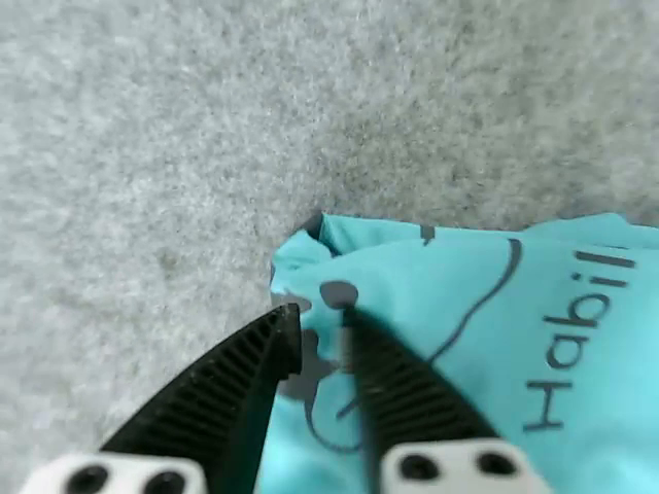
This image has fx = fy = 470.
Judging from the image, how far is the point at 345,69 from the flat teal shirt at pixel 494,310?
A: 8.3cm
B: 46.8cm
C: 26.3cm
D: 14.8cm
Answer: A
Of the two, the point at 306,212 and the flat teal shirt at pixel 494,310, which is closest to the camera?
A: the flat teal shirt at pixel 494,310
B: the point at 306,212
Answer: A
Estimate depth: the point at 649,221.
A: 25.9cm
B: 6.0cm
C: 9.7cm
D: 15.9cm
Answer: D
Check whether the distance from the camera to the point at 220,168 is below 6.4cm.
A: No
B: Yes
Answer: A
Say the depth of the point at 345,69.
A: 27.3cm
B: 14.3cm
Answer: B
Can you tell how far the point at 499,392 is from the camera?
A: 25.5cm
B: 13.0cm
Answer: B
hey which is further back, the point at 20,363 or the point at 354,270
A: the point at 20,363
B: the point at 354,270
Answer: A
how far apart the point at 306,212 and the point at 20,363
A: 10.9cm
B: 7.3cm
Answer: A
